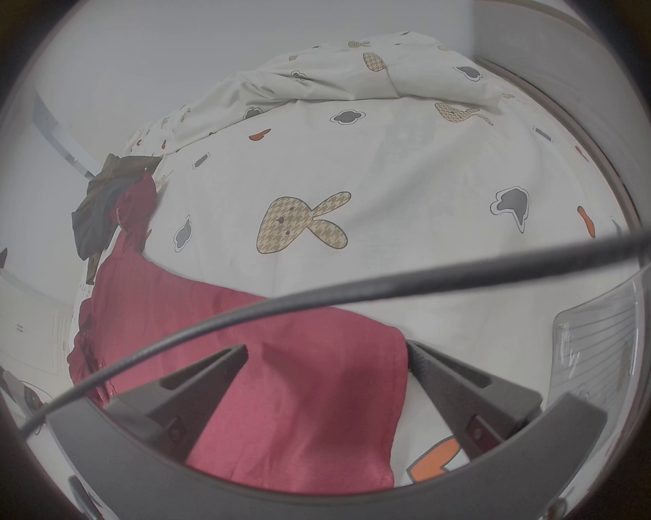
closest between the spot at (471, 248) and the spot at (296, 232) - the spot at (471, 248)
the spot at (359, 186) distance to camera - 14.0 centimeters
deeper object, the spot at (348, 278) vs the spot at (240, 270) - the spot at (240, 270)
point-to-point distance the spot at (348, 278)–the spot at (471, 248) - 8.5 centimeters
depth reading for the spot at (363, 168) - 14.7 centimeters
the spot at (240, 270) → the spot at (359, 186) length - 12.1 centimeters
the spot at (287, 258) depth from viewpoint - 12.9 centimeters
